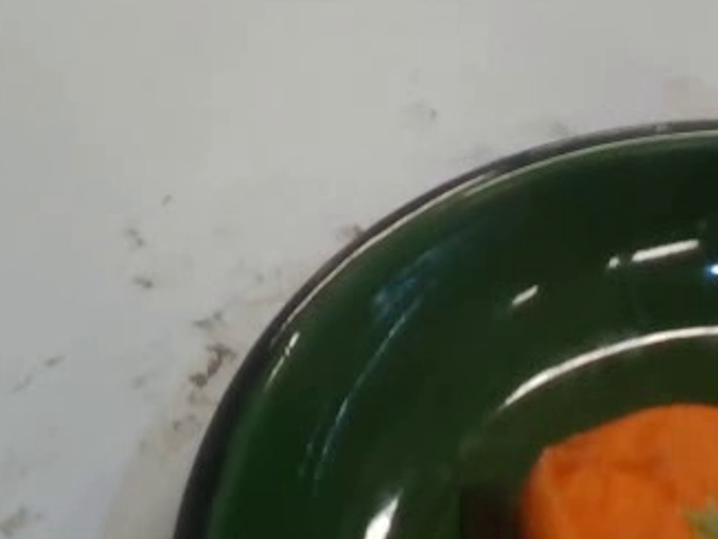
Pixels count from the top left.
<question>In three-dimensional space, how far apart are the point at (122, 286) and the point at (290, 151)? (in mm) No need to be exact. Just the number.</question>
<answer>57</answer>
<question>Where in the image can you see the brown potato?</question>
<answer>Brown potato not found</answer>
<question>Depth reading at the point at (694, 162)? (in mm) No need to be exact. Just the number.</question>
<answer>268</answer>
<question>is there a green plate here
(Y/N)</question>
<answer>Y</answer>
